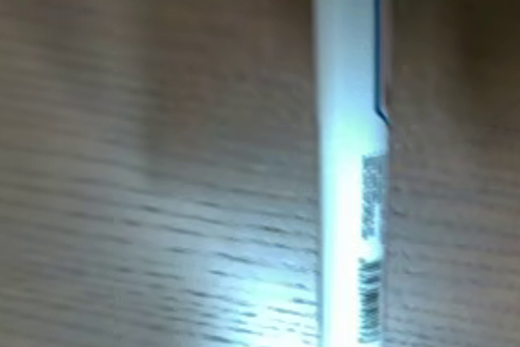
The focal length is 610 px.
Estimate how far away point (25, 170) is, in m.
0.15
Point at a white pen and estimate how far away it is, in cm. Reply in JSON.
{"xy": [351, 148], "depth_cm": 12.2}
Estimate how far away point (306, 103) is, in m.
0.14
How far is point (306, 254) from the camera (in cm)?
14.8
